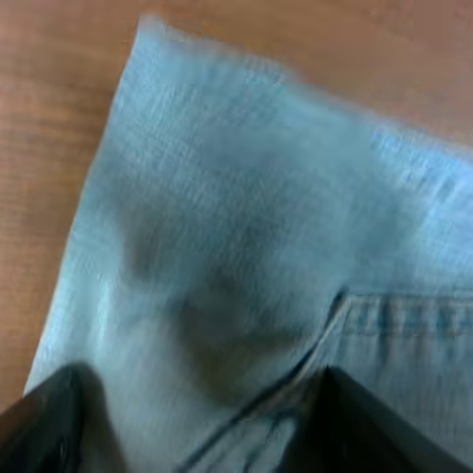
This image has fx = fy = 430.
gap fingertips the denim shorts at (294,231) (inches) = 1.8
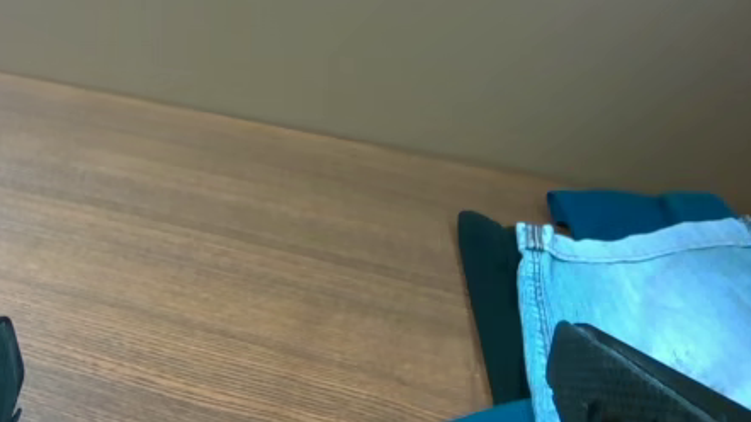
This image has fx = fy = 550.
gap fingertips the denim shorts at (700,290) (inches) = 17.1
